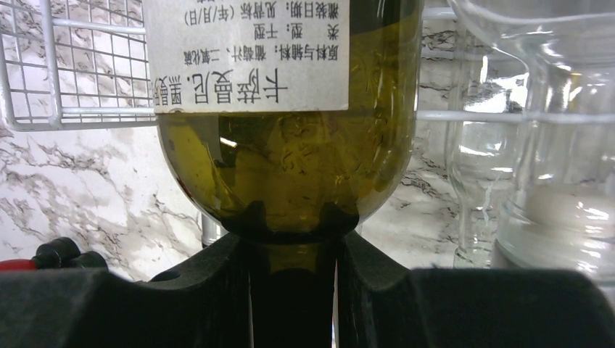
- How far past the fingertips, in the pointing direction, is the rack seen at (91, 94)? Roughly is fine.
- It's 0.16 m.
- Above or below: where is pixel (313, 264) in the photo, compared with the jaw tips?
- In the photo, pixel (313, 264) is below the jaw tips.
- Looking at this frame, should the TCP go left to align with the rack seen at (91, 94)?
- yep
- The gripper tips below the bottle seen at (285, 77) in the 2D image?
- Yep.
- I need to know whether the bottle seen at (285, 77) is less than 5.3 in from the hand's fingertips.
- yep
